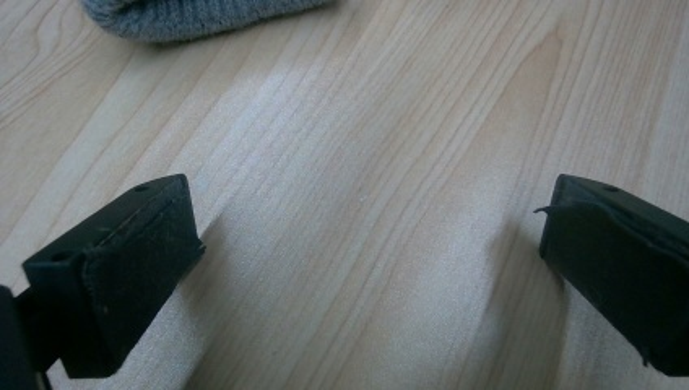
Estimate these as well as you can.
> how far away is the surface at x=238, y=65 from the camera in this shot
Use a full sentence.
From the lens, the surface at x=238, y=65 is about 11.9 centimeters away.
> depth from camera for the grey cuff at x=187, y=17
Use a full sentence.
The photo places the grey cuff at x=187, y=17 at a depth of 11.1 centimeters.
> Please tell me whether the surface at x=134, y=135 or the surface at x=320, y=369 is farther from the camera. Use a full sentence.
Between the surface at x=134, y=135 and the surface at x=320, y=369, the greater distance from the camera belongs to the surface at x=134, y=135.
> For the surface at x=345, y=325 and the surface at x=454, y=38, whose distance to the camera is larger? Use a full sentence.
Of the surface at x=345, y=325 and the surface at x=454, y=38, the one with the larger depth is the surface at x=454, y=38.
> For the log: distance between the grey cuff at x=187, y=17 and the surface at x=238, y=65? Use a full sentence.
The grey cuff at x=187, y=17 and the surface at x=238, y=65 sit about 2.0 centimeters from each other.
